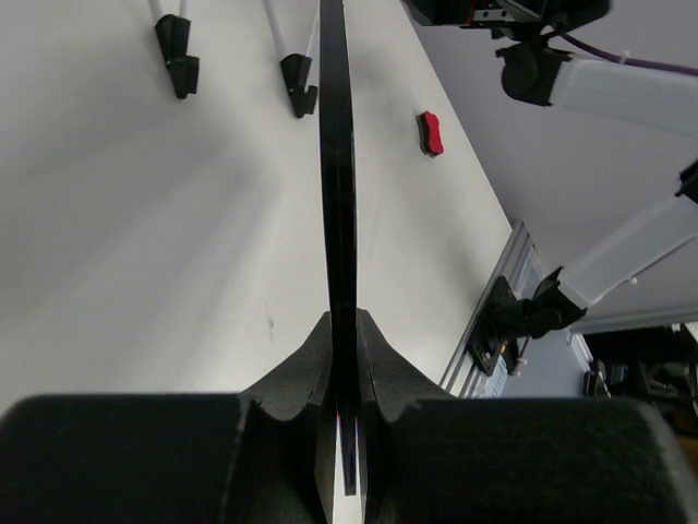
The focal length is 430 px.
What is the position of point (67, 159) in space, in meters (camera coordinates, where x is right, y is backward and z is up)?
(-0.212, -0.315, 0.081)

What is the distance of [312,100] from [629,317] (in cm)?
83.0

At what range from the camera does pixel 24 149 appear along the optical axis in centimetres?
29.7

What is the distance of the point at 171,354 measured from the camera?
1.115ft

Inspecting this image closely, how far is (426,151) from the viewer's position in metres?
0.699

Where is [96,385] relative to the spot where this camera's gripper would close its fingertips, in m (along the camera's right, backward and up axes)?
(-0.178, -0.149, -0.065)

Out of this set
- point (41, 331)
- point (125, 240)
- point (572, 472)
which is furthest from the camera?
point (125, 240)

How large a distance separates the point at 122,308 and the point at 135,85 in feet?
0.636

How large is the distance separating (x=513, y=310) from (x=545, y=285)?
0.068m

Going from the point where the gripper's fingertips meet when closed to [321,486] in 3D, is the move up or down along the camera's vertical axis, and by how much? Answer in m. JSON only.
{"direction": "down", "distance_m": 0.019}

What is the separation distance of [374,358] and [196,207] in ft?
1.082

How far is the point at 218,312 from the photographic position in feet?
1.238

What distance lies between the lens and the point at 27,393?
0.887ft

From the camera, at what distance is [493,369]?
2.257ft

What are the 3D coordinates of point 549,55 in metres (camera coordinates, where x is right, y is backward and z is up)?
(0.226, -0.483, 0.244)

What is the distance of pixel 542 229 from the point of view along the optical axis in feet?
3.029

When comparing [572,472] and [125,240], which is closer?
[572,472]

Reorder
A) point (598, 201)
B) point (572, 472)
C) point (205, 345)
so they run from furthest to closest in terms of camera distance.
point (598, 201) > point (205, 345) > point (572, 472)

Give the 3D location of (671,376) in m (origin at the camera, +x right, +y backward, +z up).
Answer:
(1.631, -2.155, -0.546)

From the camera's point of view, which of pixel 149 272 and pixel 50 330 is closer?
pixel 50 330

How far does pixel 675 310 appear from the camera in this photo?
0.855 metres

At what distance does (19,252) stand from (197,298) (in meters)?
0.129

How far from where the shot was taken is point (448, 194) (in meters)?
0.728

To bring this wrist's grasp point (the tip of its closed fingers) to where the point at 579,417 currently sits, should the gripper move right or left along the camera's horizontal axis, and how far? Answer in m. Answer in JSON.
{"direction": "right", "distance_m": 0.019}

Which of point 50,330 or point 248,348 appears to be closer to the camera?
point 50,330

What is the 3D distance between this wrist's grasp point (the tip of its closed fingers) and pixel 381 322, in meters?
0.387

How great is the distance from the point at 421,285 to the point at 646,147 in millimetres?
501
